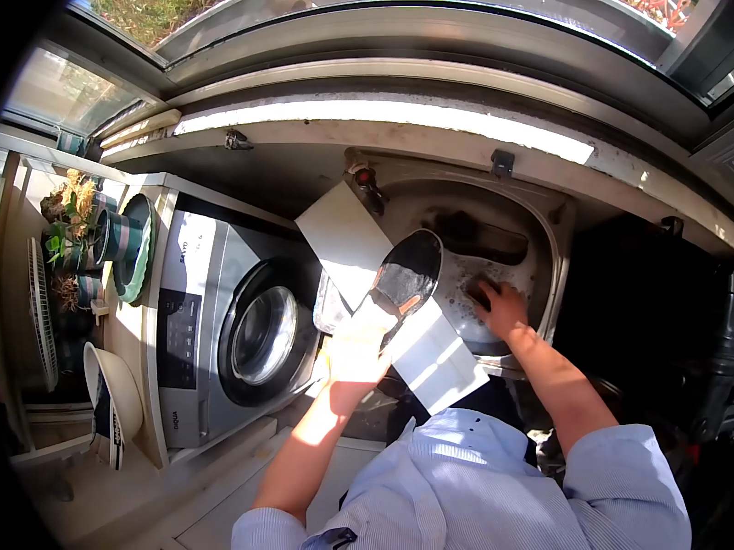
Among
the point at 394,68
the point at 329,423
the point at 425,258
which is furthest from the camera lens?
the point at 425,258

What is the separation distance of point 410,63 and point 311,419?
0.448 meters

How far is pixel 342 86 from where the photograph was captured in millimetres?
255

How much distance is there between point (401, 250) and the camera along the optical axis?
0.491 meters

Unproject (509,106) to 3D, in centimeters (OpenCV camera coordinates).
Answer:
(12.9, -16.2, 20.6)

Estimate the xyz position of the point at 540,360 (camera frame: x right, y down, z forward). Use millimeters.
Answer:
(276, 138, 378)

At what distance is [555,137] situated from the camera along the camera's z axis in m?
0.195

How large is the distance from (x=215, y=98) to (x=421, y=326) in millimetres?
527

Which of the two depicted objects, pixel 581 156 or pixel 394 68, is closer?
pixel 581 156

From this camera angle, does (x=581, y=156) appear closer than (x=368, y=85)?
Yes

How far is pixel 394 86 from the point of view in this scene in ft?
0.778

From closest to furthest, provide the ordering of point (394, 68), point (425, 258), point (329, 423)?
1. point (394, 68)
2. point (329, 423)
3. point (425, 258)

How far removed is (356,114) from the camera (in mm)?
250

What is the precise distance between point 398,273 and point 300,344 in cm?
61.6

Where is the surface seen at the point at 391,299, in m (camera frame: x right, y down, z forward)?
(0.040, 0.041, 0.470)

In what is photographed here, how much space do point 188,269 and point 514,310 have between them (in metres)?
0.670

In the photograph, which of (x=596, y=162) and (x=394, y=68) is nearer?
(x=596, y=162)

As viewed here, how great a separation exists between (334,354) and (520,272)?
0.439 meters

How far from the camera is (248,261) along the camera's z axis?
0.660 meters

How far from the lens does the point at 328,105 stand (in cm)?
26.0

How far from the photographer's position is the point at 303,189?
0.821 m

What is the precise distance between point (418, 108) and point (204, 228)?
1.592 feet

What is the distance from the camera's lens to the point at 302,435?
0.337 meters
